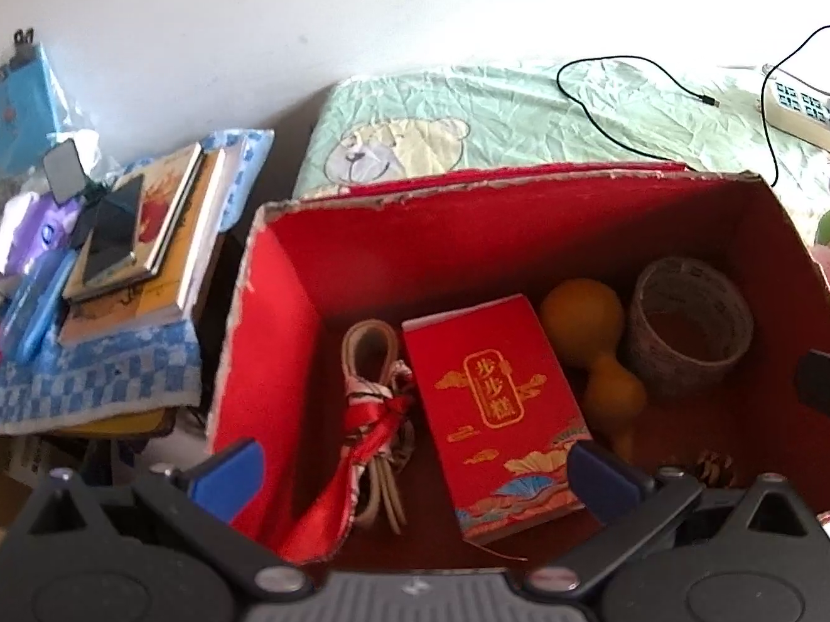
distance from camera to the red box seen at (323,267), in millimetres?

about 280 millimetres

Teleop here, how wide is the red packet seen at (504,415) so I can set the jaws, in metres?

about 0.079 metres

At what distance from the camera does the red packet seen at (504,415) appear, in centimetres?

about 24.6 centimetres

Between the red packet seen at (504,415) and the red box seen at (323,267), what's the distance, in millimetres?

about 138 millimetres

